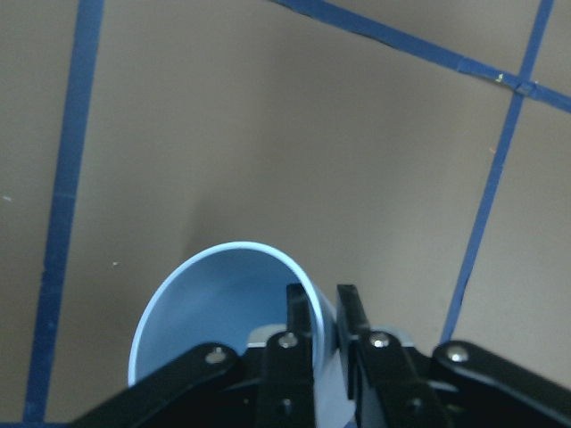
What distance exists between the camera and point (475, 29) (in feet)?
0.806

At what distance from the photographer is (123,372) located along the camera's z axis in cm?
22.0

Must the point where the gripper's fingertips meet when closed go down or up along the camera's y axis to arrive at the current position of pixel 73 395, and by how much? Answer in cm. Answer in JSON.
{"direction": "down", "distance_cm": 5.6}

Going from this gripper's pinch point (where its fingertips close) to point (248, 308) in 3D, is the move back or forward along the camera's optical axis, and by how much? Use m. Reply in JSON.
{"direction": "forward", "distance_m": 0.035}

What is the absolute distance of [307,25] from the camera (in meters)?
0.214

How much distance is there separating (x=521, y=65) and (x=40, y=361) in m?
0.320

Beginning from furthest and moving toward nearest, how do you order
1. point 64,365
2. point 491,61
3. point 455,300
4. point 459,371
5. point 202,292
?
point 455,300 > point 491,61 > point 64,365 > point 202,292 > point 459,371

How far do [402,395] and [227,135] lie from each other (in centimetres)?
15.9

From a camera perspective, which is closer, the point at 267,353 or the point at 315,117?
the point at 267,353

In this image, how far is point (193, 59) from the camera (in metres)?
0.200

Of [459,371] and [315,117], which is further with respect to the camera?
[315,117]

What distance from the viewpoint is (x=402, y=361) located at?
103 mm

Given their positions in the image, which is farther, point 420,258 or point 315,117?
point 420,258

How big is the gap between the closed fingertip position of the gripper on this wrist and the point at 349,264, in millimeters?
94

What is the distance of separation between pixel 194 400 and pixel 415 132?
0.198m

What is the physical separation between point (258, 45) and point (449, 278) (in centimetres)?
18.8

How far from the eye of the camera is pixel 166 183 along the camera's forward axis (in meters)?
0.207

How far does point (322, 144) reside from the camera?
0.753 feet

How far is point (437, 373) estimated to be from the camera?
0.104 meters

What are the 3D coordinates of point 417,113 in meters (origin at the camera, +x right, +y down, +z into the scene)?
(0.073, -0.058, 0.245)

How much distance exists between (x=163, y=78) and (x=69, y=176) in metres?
0.064

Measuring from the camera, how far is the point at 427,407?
0.265ft

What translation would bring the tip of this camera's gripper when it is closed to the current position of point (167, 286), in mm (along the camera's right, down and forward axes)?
(-61, -9, 7)

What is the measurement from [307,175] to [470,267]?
0.442ft

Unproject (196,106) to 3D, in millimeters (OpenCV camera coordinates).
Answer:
(-47, -52, 205)

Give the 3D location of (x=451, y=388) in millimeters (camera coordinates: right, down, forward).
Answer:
(39, 43, 102)

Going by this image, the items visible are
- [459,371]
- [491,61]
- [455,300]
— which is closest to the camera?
[459,371]
